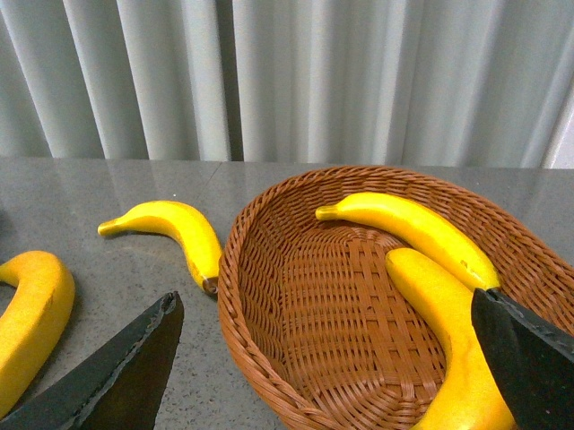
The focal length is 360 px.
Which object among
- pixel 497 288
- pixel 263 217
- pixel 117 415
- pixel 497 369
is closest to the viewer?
pixel 117 415

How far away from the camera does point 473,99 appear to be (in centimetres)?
56.8

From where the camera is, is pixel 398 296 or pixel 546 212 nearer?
pixel 398 296

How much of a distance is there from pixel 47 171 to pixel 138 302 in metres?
0.414

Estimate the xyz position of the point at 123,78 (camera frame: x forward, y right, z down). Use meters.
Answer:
(0.602, -0.279, -0.240)

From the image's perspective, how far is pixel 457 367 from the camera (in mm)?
212

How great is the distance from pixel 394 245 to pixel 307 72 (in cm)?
33.8

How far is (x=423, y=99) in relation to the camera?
59.5cm

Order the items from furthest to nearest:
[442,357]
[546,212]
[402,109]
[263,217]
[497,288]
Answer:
[402,109]
[546,212]
[263,217]
[497,288]
[442,357]

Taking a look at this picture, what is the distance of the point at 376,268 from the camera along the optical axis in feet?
1.131

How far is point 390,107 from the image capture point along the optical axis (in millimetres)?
583

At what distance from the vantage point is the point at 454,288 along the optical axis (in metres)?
0.273

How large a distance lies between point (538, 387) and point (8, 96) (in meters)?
0.818

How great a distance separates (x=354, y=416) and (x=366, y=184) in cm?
25.8

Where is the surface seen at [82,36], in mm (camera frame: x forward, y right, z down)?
(549, -318, -285)

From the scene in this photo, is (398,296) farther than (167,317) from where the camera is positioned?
Yes

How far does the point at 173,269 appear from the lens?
0.363m

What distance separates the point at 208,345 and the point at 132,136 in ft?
1.629

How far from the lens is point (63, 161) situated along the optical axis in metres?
0.636

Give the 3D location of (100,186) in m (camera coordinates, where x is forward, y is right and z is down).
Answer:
(0.539, -0.285, -0.050)

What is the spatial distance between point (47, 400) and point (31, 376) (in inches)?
9.54

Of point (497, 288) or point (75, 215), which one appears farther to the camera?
point (75, 215)

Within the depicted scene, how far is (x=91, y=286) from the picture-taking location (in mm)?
340
